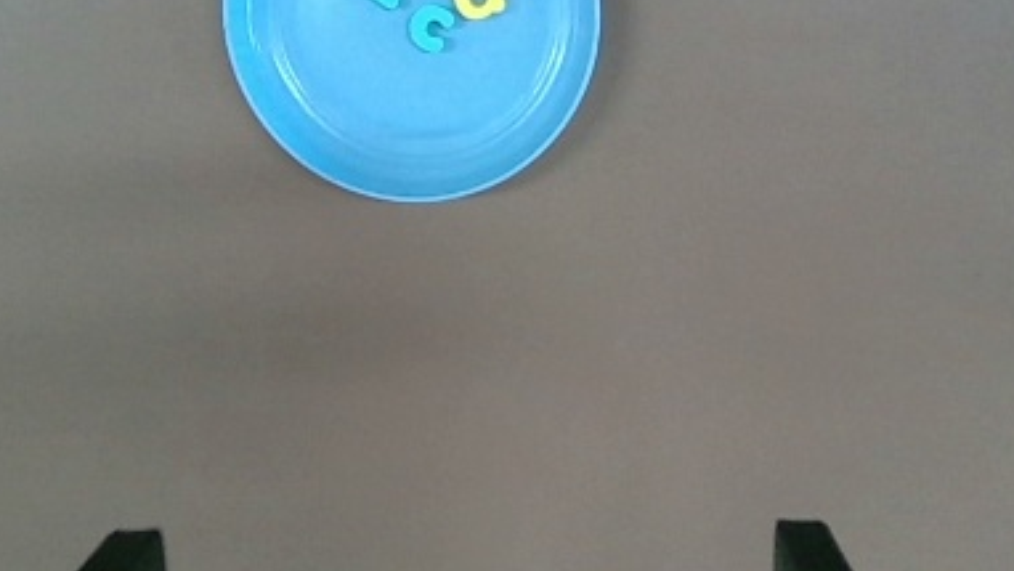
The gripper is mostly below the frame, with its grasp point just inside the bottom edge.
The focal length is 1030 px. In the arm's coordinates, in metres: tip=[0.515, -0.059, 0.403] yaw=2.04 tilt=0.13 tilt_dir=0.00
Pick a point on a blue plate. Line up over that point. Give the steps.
Blue plate: at (325, 83)
Where the gripper would land: (567, 126)
Error right in the image ≈ -0.132 m
Error up in the image ≈ 0.022 m
Image right, in the arm's axes = (cos(yaw), sin(yaw)) = (cos(2.04), sin(2.04)) = (-0.452, 0.892)
Image up, in the arm's axes = (-sin(yaw), cos(yaw)) = (-0.892, -0.452)
Move = error right × image right + error up × image up = -0.132 × (-0.452, 0.892) + 0.022 × (-0.892, -0.452) = (0.040, -0.128) m
Goal = tip + move = (0.515, -0.059) + (0.040, -0.128) = (0.555, -0.187) m
Distance to move = √(0.040² + (-0.128)²) = 0.134 m
Lined up before moving (within 0.02 m)? 0.134 ≥ 0.02, so no
